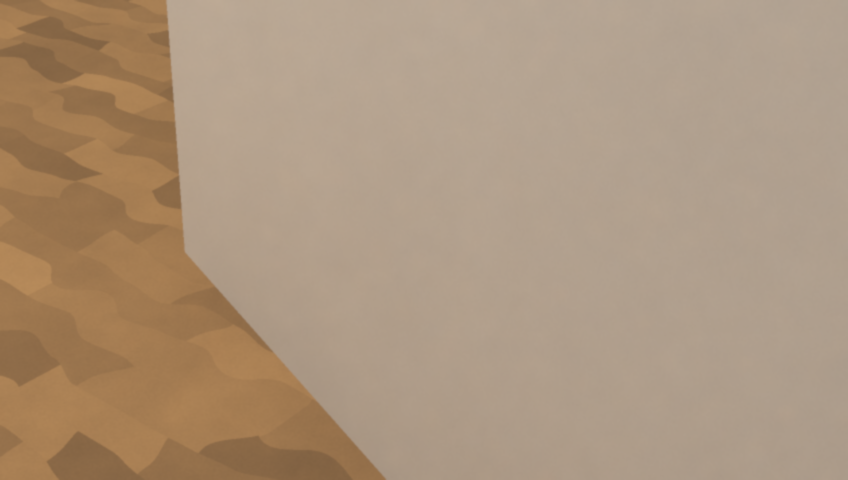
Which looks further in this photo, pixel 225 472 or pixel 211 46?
pixel 211 46

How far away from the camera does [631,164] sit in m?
0.230

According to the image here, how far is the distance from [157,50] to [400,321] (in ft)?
1.212

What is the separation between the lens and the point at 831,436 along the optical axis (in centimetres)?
20.3

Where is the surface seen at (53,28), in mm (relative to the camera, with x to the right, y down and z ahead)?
(-204, -116, 672)

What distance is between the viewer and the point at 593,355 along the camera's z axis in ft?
0.838

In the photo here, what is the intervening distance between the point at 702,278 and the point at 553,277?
4.6 centimetres

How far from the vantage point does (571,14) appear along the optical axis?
234mm

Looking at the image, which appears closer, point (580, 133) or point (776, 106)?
point (776, 106)

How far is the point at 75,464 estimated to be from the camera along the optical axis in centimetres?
36.2

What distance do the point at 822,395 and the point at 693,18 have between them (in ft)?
0.218

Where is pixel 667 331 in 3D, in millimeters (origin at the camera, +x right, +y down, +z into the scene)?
(46, 17, 233)

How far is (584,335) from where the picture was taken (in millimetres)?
256

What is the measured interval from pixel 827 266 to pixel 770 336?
0.020 meters

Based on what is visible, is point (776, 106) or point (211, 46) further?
point (211, 46)

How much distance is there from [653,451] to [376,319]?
11.3 cm

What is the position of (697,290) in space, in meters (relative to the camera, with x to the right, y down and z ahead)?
(0.050, 0.009, 0.223)

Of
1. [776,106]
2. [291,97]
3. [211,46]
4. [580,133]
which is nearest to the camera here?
[776,106]

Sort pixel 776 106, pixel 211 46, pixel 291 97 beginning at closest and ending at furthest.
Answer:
pixel 776 106 < pixel 291 97 < pixel 211 46

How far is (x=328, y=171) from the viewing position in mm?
343

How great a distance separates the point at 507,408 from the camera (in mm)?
291

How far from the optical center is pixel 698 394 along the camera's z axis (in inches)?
9.04

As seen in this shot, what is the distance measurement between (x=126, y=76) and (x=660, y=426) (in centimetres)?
44.0
